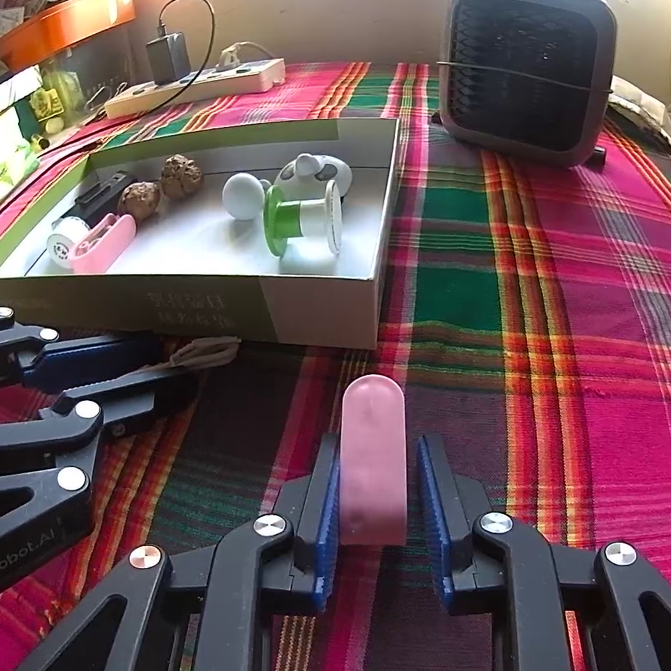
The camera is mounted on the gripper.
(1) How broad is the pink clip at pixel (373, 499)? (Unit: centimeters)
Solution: 1.7 cm.
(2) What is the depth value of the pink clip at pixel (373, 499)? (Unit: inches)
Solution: 3.9 in.
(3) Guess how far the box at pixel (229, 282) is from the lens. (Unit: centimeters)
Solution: 13.1 cm.
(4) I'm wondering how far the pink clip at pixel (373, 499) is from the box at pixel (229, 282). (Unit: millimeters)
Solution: 84 mm.
